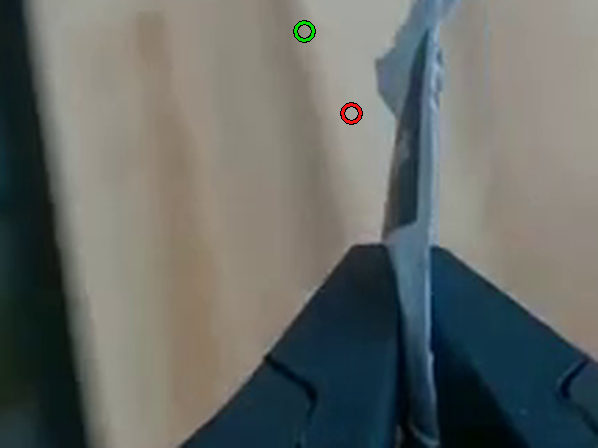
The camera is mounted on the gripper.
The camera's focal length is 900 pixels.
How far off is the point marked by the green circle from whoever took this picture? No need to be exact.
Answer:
11 in
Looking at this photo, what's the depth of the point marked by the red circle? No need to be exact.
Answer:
11 in
